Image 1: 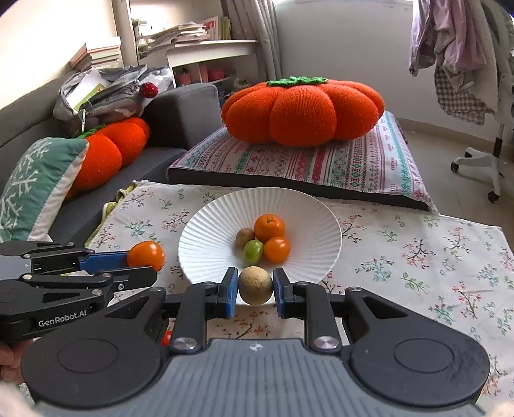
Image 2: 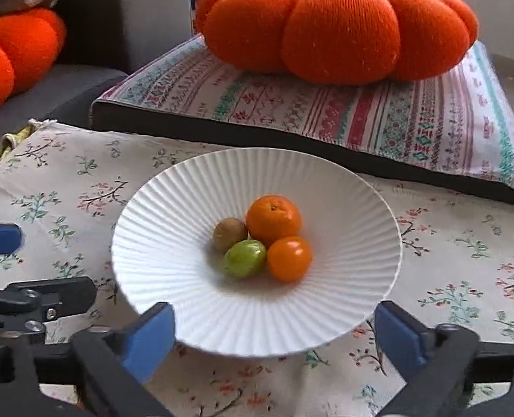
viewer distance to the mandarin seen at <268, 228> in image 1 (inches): 13
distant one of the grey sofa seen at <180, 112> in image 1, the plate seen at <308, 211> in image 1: grey sofa
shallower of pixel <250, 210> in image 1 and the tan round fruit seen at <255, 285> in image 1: tan round fruit seen at <255, 285> in image 1
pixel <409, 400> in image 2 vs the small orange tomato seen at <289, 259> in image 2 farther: small orange tomato seen at <289, 259> in image 2
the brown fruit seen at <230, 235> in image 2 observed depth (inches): 12
